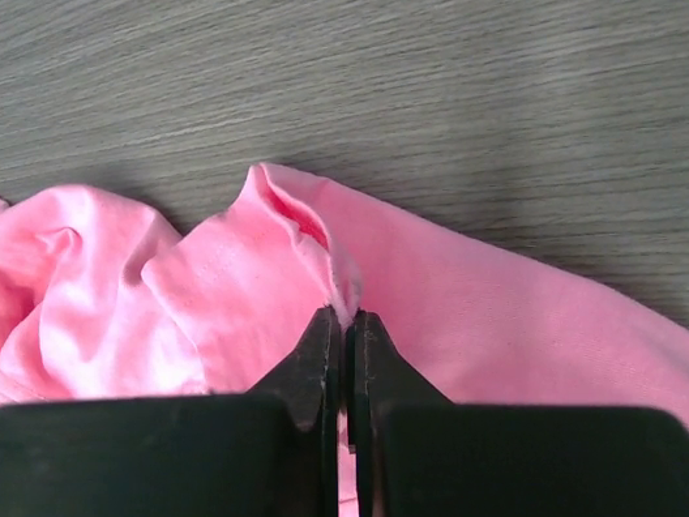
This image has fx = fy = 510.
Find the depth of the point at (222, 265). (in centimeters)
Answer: About 19.9 centimeters.
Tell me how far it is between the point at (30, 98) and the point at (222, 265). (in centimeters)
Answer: About 16.7 centimeters.
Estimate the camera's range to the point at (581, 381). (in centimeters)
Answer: Depth: 15.1 centimeters.
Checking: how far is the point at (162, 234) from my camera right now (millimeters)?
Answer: I'd say 230 millimeters.
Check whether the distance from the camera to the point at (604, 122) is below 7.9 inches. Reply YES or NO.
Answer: YES
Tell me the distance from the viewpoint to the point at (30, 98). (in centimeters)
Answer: Depth: 27.5 centimeters.
